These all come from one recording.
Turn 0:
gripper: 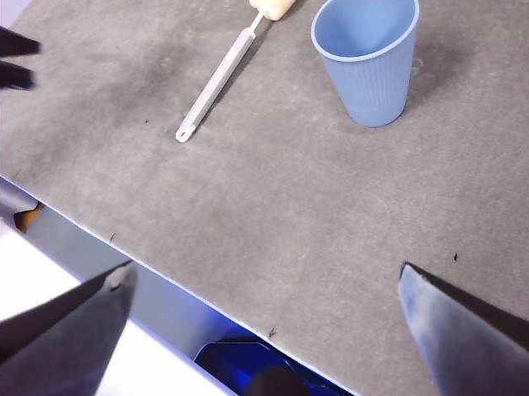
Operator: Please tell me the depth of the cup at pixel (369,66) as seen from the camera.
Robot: 28.5 cm
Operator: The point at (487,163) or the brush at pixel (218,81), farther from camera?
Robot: the brush at pixel (218,81)
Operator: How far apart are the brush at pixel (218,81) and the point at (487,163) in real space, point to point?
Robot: 30.9 cm
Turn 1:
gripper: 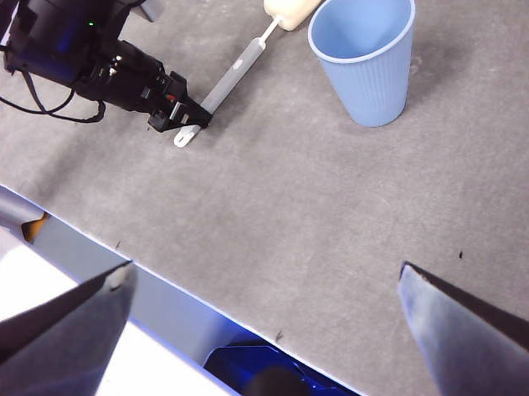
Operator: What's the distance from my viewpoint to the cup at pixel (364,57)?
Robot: 27.7 cm
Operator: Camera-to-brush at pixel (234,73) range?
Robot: 45.4 cm
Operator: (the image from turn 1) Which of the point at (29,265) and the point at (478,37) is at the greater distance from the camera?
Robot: the point at (29,265)
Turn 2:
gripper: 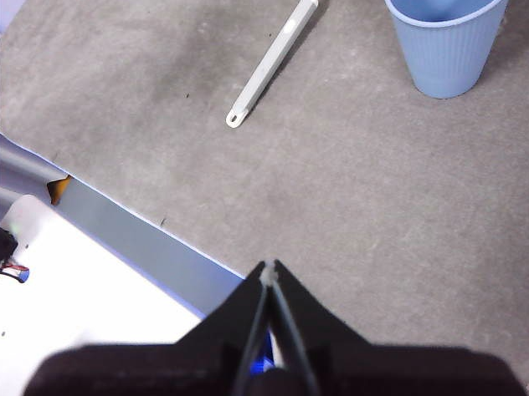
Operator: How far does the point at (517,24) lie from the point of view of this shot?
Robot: 32.3 cm
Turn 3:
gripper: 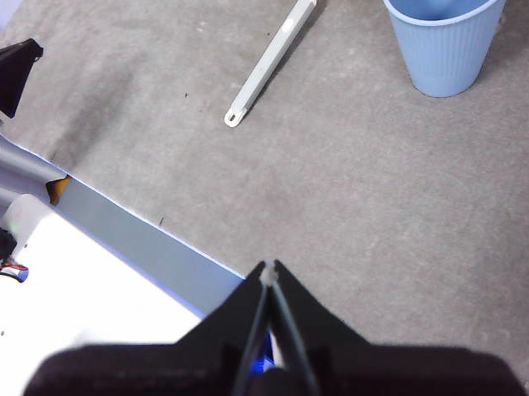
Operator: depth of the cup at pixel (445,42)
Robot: 25.3 cm
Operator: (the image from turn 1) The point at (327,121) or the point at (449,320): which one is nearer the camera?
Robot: the point at (449,320)
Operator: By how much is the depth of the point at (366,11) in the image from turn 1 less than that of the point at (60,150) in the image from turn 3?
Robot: 19.6 cm
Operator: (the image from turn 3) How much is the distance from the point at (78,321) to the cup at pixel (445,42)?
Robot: 42.9 cm
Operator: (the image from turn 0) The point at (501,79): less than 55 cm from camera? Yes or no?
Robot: yes
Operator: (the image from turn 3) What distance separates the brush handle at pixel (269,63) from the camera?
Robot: 39.8 cm
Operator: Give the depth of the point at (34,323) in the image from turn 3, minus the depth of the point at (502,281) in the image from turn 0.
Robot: 15.8 cm
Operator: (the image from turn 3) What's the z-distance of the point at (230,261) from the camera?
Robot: 36.2 cm
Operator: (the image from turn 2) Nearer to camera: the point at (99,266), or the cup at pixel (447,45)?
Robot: the cup at pixel (447,45)
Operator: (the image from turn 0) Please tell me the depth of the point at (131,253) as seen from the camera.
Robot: 40.9 cm
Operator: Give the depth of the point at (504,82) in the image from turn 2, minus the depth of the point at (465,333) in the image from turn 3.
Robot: 4.4 cm
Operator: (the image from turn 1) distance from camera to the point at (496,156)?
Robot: 31.5 cm
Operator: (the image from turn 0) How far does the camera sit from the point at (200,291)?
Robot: 36.2 cm
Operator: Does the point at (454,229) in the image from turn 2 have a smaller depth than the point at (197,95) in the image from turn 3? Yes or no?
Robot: yes
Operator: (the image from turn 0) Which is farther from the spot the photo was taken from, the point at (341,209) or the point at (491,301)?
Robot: the point at (341,209)
